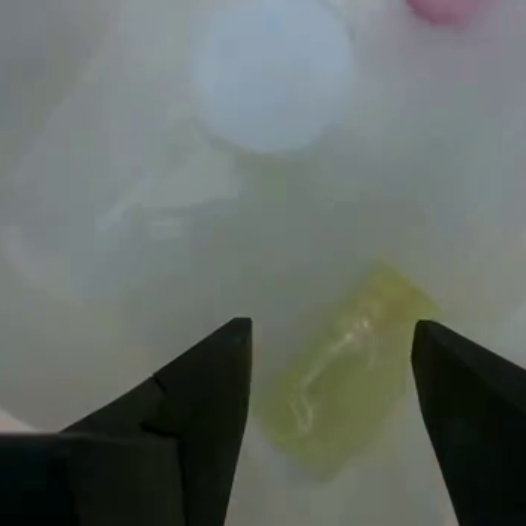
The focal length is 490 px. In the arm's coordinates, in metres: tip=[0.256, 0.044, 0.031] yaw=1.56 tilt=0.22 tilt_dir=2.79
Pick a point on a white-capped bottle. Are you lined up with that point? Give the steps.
White-capped bottle: pixel (268, 65)
Going straight down, the gripper lands at: (315, 307)
Gap right in the picture ≈ -0.014 m
Gap up in the picture ≈ 0.069 m
Picture right, in the arm's axes = (cos(yaw), sin(yaw)) = (cos(1.56), sin(1.56)) = (0.011, 1.000)
Picture up, in the arm's axes = (-sin(yaw), cos(yaw)) = (-1.000, 0.011)
Move = gap right × picture right + gap up × picture up = -0.014 × (0.011, 1.000) + 0.069 × (-1.000, 0.011) = (-0.069, -0.013) m
Goal = tip + move = (0.256, 0.044) + (-0.069, -0.013) = (0.187, 0.031) m
Length of the move = √((-0.069)² + (-0.013)²) = 0.070 m
Lined up (within 0.02 m)? 0.070 ≥ 0.02, so no
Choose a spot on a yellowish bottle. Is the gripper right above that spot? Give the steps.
Yellowish bottle: pixel (345, 367)
Going straight down, the gripper lands at: (315, 307)
Gap right in the picture ≈ 0.010 m
Gap up in the picture ≈ -0.020 m
Picture right, in the arm's axes = (cos(yaw), sin(yaw)) = (cos(1.56), sin(1.56)) = (0.011, 1.000)
Picture up, in the arm's axes = (-sin(yaw), cos(yaw)) = (-1.000, 0.011)
Move = gap right × picture right + gap up × picture up = 0.010 × (0.011, 1.000) + (-0.020) × (-1.000, 0.011) = (0.020, 0.010) m
Goal = tip + move = (0.256, 0.044) + (0.020, 0.010) = (0.276, 0.054) m
Length of the move = √(0.020² + 0.010²) = 0.022 m
Lined up (within 0.02 m)? 0.022 ≥ 0.02, so no
